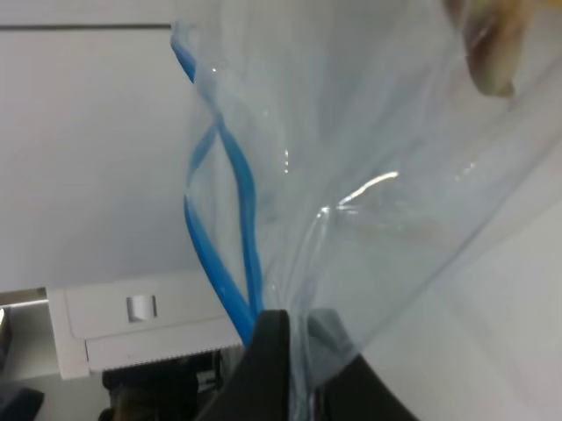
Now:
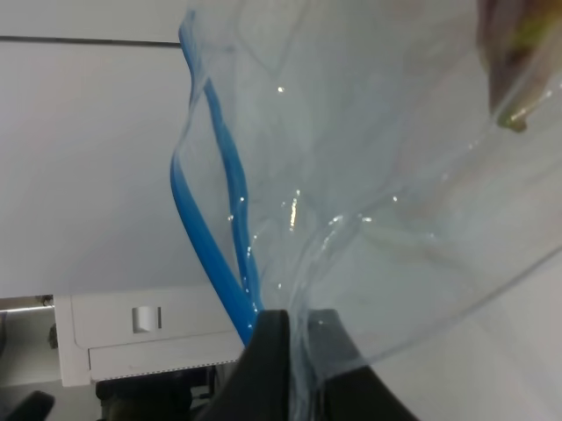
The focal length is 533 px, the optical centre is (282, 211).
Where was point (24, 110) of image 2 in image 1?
out of view
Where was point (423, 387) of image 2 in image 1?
[389, 366]
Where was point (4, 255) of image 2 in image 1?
out of view
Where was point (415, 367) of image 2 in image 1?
[381, 347]
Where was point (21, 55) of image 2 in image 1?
out of view
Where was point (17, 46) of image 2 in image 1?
out of view
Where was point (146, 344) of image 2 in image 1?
[144, 332]
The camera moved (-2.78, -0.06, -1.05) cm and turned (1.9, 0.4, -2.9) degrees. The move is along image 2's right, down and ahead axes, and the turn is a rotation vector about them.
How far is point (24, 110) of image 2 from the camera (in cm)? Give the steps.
In image 1: out of view, so can't triangulate
Depth ≈ 70.2 cm
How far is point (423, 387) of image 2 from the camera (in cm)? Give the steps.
In image 1: (389, 366)
Lens distortion: small
With the camera's turn undone = (389, 366) rotated by (-1.9, -0.4, 2.9) degrees = (378, 390)
Disparity in x = 378 - 423 = -45 px
Pixels from centre = 378 - 282 = 96 px
Depth = (focal length · move right - pixels from centre · move ahead) / disparity = (533 · (-2.78) - 96 · (-1.05)) / (-45) = (-1481.74 - (-100.8)) / (-45) = -1380.94 / (-45) = 30.7 cm
